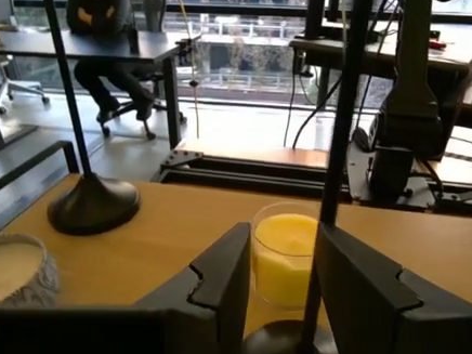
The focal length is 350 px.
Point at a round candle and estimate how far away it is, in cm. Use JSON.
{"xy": [286, 231], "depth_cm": 20.6}
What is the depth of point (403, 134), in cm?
48.9
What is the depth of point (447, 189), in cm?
56.9
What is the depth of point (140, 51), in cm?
178.1
